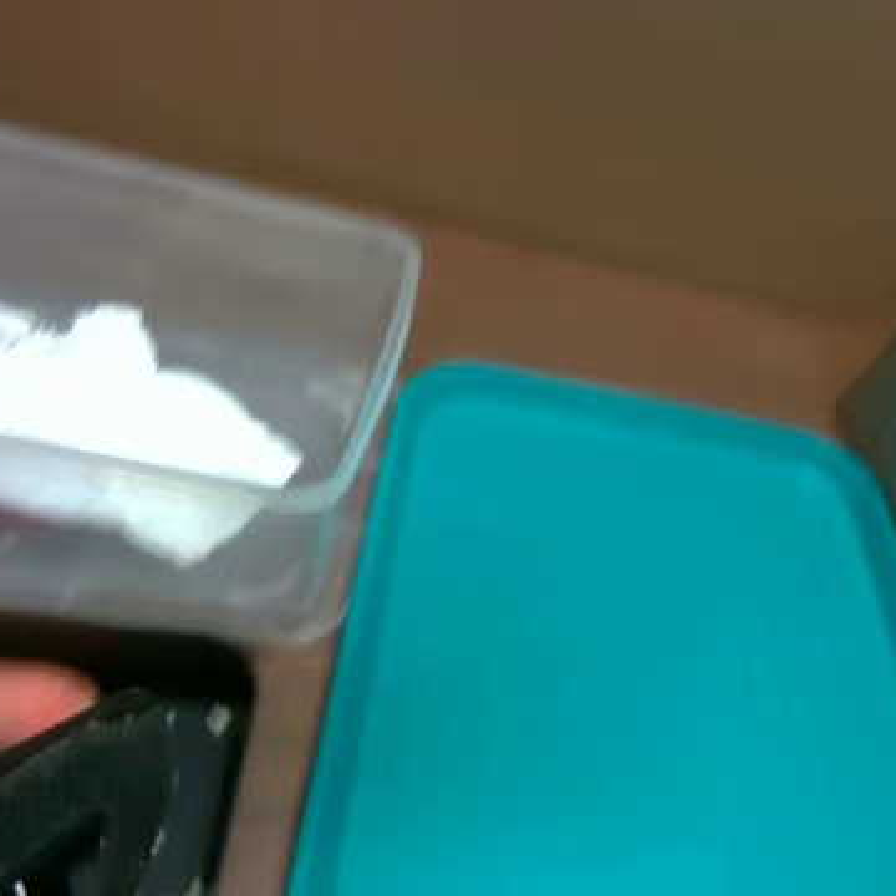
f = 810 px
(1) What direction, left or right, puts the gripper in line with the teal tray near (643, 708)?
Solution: right
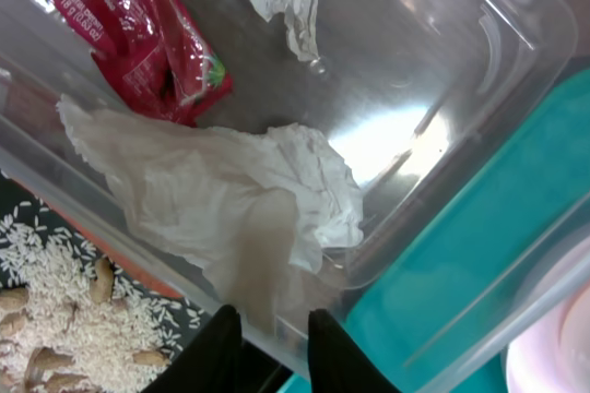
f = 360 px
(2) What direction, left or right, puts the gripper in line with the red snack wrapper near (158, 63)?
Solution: left
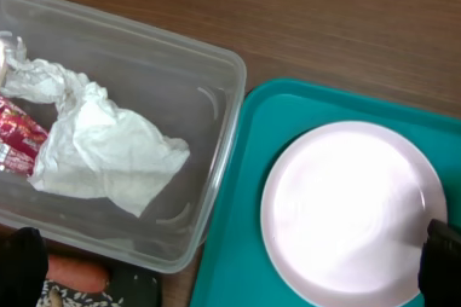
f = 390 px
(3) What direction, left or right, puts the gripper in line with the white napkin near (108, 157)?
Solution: left
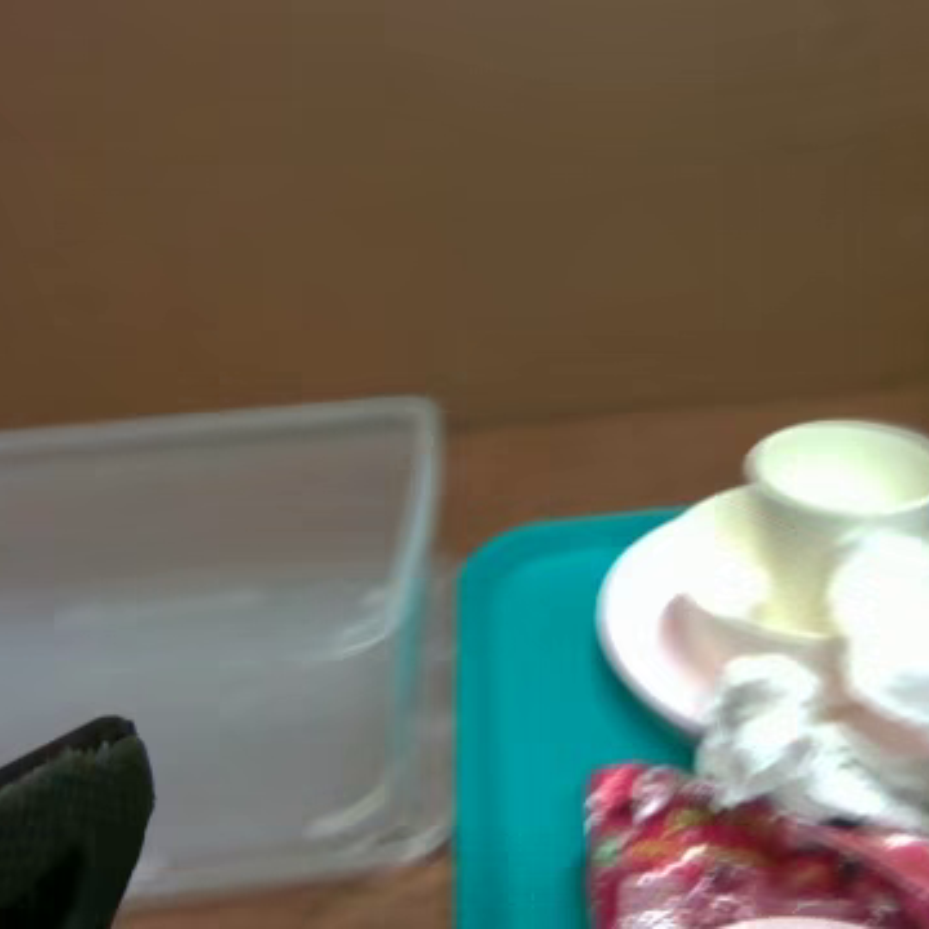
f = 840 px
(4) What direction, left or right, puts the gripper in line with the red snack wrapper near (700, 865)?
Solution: right
